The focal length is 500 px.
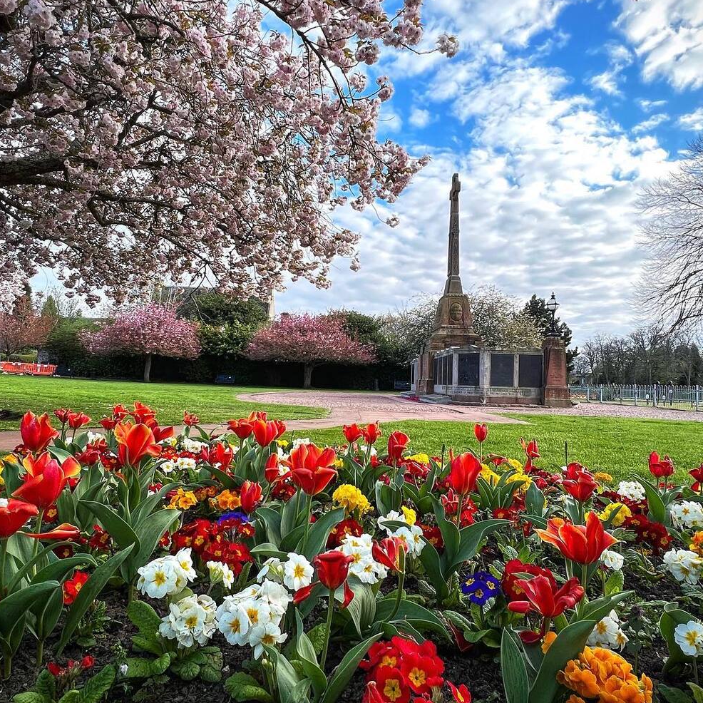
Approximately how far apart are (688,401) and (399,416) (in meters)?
27.4

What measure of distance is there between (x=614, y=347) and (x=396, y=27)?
58.4 meters

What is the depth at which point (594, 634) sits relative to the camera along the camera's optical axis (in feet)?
4.37

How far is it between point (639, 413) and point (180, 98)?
57.7 ft

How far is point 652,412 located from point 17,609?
69.5 ft

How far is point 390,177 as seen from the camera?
572cm

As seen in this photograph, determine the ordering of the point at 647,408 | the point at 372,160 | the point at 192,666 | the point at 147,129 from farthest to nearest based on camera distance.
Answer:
the point at 647,408 → the point at 147,129 → the point at 372,160 → the point at 192,666

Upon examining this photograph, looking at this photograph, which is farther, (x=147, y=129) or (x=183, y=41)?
(x=147, y=129)

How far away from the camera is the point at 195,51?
456 centimetres

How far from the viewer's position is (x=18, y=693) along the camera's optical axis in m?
1.27

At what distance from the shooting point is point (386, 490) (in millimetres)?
2456

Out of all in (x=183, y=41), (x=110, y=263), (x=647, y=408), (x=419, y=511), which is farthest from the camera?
(x=647, y=408)

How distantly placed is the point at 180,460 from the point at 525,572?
7.49 feet

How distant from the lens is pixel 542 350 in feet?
59.9

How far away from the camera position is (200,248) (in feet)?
29.0

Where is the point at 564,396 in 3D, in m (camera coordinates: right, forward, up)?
(7.67, 17.83, -1.63)

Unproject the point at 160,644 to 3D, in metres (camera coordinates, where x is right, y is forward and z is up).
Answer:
(-0.54, 1.41, -0.83)

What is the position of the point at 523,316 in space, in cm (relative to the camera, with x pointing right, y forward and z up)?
(1127, 3243, 231)

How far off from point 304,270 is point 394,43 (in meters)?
5.50

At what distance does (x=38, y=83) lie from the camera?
16.8 ft

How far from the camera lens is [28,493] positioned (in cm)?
127

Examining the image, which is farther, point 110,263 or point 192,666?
point 110,263

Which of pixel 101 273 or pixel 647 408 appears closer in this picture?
pixel 101 273
